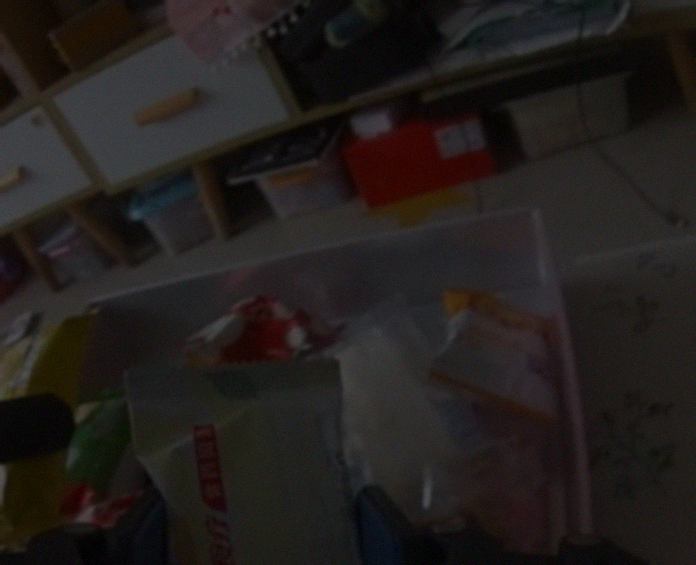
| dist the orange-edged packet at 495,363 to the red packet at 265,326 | 11.0 cm |
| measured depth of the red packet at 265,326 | 28.0 cm |
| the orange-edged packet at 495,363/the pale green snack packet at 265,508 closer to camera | The pale green snack packet |
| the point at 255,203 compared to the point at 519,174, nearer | The point at 519,174 |
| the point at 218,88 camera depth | 92.8 cm |
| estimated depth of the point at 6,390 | 17.8 cm |
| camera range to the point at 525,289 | 28.7 cm |
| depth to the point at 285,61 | 91.2 cm |
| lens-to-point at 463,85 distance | 89.1 cm |
